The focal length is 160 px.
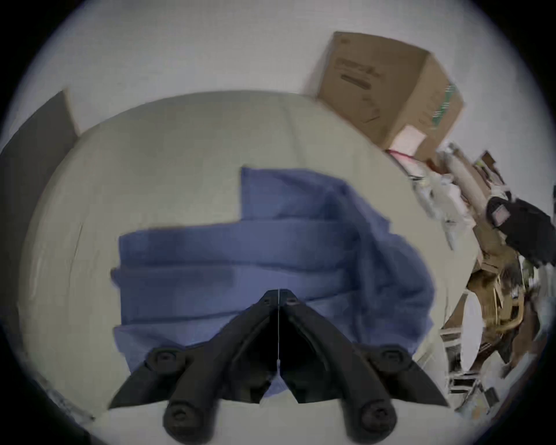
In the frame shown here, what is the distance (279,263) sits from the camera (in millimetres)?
217

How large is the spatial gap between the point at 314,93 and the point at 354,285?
1.081 meters

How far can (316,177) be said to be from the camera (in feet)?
1.056

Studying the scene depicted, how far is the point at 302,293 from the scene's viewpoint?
202 millimetres

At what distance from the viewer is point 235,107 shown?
522 mm

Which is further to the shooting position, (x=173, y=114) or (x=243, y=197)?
(x=173, y=114)

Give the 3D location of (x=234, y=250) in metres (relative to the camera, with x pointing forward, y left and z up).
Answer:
(0.220, 0.061, -0.038)

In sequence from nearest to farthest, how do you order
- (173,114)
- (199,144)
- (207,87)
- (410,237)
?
(410,237)
(199,144)
(173,114)
(207,87)

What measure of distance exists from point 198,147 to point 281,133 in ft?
0.774

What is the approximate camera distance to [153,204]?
24.0 centimetres

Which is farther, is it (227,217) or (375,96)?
(375,96)

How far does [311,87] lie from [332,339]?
113.8cm

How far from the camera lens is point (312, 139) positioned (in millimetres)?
440

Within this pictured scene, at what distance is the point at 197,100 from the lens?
0.560 m

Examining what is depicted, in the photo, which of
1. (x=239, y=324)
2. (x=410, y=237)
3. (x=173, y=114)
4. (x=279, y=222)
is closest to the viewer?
(x=239, y=324)

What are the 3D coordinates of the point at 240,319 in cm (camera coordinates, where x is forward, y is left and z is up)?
(7.4, 1.9, -4.9)

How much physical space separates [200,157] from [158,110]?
1.747 feet

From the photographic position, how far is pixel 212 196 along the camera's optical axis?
10.53 inches

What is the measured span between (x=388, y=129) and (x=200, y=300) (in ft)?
2.504

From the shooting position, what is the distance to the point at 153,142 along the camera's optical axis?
0.342 meters

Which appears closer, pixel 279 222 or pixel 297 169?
pixel 279 222

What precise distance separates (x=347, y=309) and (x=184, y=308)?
21.6 cm

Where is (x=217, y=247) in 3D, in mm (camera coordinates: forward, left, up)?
(220, 86, -34)
